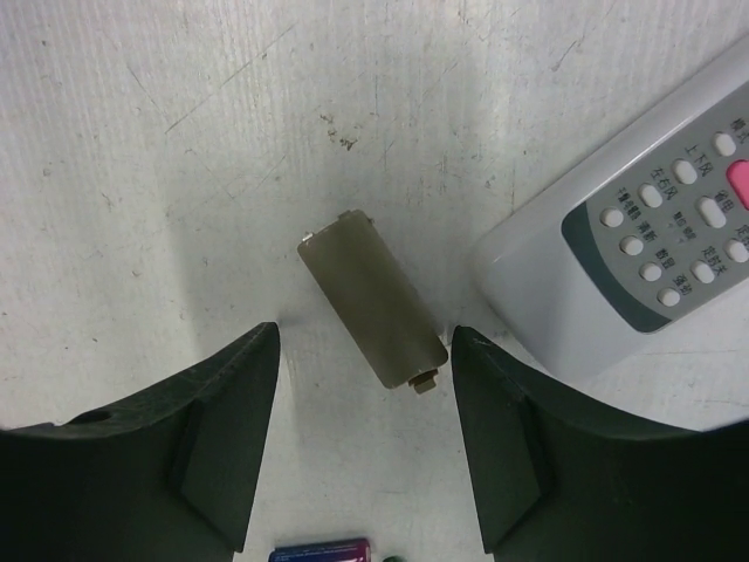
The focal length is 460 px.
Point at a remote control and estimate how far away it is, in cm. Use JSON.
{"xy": [636, 239], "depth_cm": 11.7}
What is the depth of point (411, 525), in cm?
18.7
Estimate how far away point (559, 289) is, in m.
0.127
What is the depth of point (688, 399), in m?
0.154
